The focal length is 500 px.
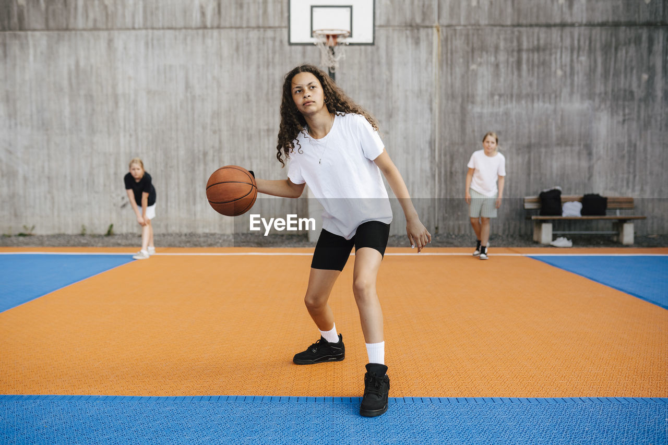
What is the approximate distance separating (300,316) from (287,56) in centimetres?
689

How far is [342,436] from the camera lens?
6.93ft

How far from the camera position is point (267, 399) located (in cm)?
247

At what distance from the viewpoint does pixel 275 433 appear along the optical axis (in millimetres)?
2131

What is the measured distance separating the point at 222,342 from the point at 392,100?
714 cm

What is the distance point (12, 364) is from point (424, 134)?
790 centimetres

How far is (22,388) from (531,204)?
27.7 feet

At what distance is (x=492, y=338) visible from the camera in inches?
135

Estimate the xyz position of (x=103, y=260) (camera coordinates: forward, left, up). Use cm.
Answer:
(699, 320, -52)

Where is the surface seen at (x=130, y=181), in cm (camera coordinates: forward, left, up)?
(708, 286, 57)

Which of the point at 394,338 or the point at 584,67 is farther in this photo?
the point at 584,67

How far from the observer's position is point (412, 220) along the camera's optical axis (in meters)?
2.50

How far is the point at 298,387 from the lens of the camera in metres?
2.62

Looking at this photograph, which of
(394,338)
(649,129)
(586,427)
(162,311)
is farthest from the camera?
(649,129)

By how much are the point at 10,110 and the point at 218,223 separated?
15.3ft

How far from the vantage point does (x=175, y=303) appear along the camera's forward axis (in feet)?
14.7

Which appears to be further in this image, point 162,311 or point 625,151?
point 625,151

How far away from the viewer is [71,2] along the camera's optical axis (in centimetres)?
970

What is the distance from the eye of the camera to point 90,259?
7.05 meters

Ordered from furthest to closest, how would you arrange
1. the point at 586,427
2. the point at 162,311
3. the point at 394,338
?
the point at 162,311, the point at 394,338, the point at 586,427

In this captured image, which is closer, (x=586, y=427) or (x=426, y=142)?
(x=586, y=427)

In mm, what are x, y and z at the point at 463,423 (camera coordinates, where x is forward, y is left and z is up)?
(2213, -567, -885)

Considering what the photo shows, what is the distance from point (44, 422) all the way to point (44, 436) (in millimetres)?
148
